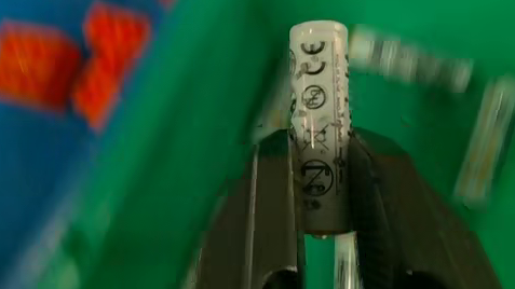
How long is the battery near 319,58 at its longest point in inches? 1.9
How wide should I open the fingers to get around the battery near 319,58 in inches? 0.5
